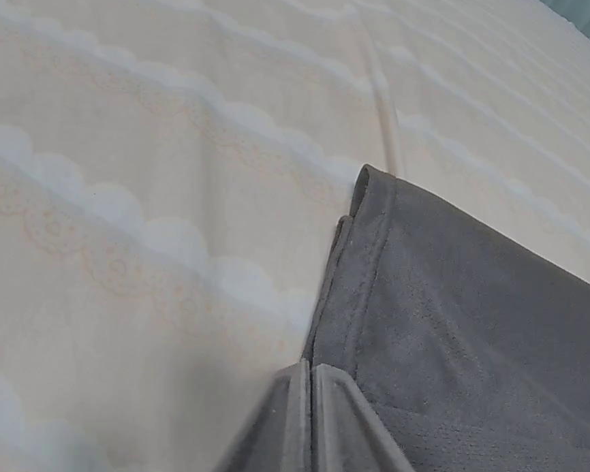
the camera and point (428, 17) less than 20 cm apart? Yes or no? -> no
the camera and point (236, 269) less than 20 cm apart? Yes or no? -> yes
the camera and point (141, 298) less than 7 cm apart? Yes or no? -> no
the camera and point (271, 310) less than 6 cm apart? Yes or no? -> no
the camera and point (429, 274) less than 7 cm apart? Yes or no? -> no
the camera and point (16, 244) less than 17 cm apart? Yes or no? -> yes
